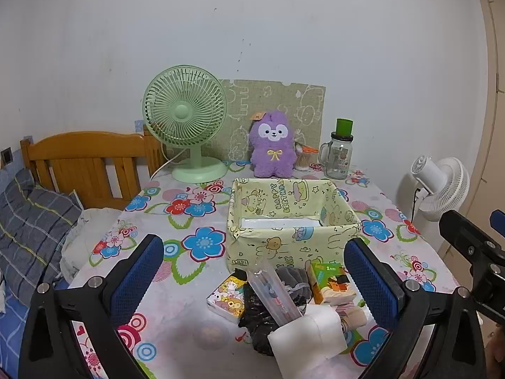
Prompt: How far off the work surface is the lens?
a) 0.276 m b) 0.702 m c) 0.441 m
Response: a) 0.276 m

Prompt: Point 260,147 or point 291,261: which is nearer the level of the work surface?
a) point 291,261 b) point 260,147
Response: a) point 291,261

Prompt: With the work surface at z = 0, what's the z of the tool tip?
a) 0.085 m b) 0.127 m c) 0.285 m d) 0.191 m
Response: d) 0.191 m

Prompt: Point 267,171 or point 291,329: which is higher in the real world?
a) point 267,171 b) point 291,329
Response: b) point 291,329

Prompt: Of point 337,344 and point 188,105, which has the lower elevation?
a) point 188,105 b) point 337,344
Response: b) point 337,344

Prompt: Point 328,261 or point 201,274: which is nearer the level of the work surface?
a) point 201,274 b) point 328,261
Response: a) point 201,274

